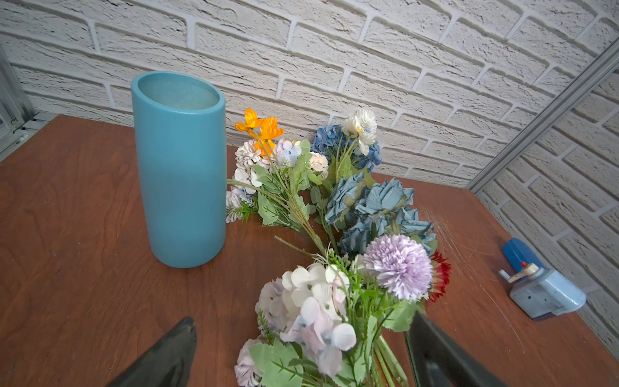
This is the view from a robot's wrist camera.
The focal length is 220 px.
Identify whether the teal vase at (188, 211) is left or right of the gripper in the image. left
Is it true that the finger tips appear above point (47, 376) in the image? yes
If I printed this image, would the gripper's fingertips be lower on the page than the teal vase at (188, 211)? yes
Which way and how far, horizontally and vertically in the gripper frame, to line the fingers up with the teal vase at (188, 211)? left: 5.0 inches, down: 1.2 inches
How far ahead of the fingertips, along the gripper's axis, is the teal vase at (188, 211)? 5.7 inches
